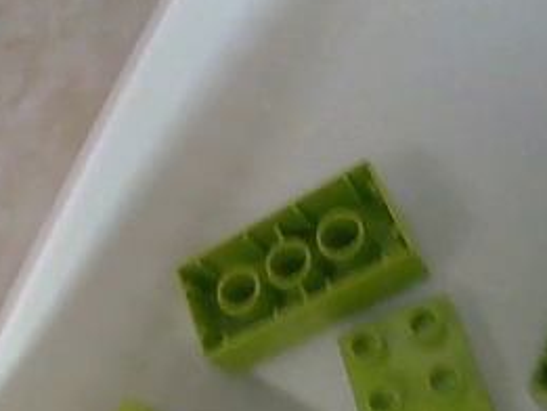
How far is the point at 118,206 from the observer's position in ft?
0.749

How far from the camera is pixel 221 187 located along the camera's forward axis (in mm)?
264

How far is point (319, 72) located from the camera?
27.6 centimetres

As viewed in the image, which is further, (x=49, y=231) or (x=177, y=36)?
(x=177, y=36)

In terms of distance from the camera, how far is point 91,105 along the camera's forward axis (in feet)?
1.061

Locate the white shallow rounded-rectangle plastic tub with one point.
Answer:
(460, 59)

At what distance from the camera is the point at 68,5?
35.6cm

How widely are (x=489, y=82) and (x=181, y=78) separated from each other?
3.54 inches

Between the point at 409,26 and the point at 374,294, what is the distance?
0.092m

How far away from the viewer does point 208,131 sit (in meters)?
0.256

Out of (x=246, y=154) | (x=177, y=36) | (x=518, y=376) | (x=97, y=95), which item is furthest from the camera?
(x=97, y=95)

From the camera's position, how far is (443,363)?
0.209 metres

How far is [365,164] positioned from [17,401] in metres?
0.113

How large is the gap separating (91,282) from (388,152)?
3.84 inches

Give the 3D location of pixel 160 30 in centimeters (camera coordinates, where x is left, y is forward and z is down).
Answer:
(3.1, 22.8, -4.7)

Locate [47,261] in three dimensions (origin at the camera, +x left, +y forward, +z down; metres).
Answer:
(0.059, 0.211, 0.014)

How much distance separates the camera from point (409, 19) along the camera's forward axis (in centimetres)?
27.2

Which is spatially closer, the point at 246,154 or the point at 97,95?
the point at 246,154
